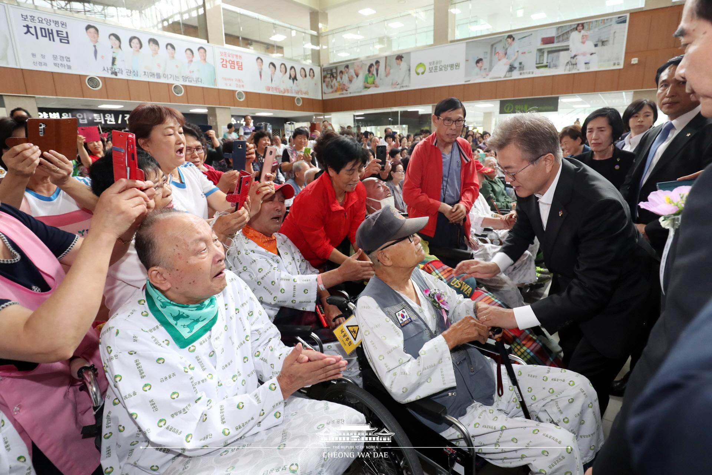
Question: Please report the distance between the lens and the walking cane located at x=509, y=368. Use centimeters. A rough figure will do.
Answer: Approximately 128 centimeters.

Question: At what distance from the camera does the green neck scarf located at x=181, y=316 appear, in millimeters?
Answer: The depth is 1040 millimeters.

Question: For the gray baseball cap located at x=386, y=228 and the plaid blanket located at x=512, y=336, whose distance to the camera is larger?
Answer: I'd go with the plaid blanket.

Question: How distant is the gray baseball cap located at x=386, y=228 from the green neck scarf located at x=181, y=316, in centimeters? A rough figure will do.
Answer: It comes to 64 centimeters.

